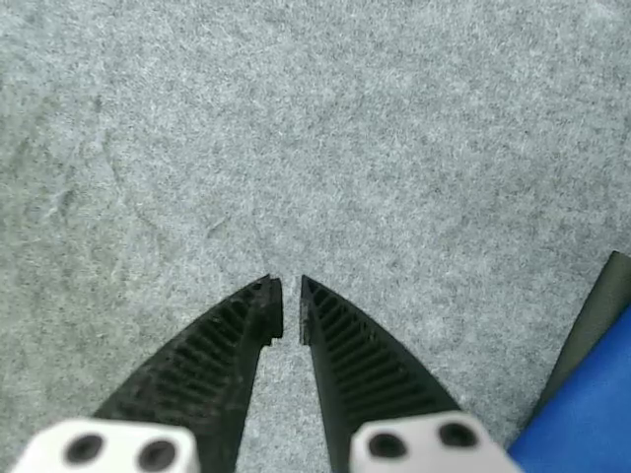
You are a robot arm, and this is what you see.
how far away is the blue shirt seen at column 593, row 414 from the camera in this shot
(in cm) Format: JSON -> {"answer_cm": 19.5}
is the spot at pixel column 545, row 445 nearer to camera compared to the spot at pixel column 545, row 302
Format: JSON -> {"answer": true}
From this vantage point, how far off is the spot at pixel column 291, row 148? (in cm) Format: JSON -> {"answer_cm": 22.4}
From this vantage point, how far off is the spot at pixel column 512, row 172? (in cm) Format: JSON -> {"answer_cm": 22.3}
